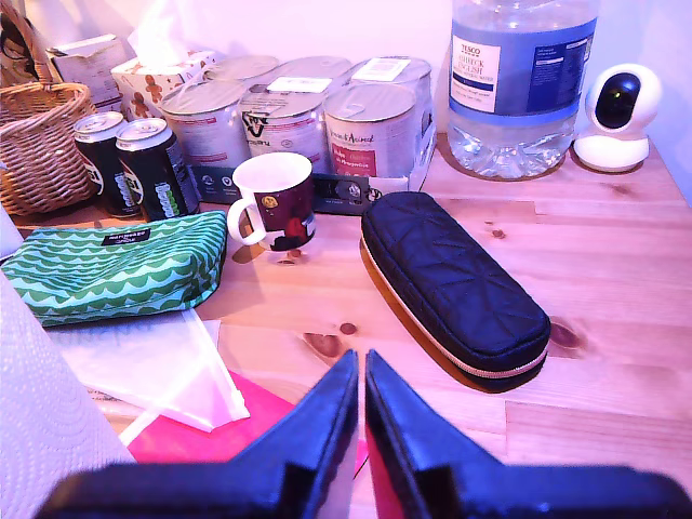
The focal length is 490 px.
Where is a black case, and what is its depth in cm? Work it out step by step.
Position in the image: (454, 281)
Opposite edges: (410, 333), (489, 254)
Size in the image = sqrt((489 - 410)^2 + (333 - 254)^2) = 112 px
Real size: about 9.6 cm
Depth = focal length * real size / size in the image = 490 * 9.6 / 112 = 42.0 cm
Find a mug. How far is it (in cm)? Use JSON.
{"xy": [276, 199], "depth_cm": 48.5}
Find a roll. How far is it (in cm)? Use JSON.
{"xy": [43, 434], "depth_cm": 20.8}
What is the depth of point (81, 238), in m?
0.546
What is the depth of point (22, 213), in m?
0.610
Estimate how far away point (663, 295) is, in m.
0.429
